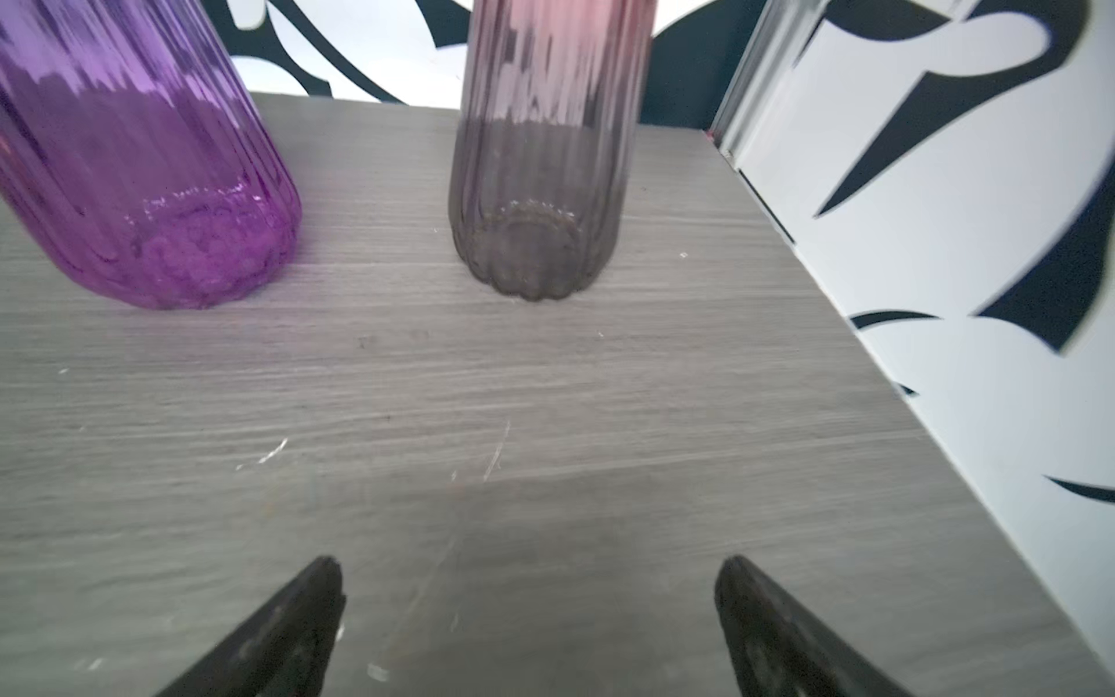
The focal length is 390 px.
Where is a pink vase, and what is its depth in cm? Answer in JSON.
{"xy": [555, 71], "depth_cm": 15.5}
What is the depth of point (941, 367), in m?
0.272
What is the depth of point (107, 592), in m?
0.131
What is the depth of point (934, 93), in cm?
27.1
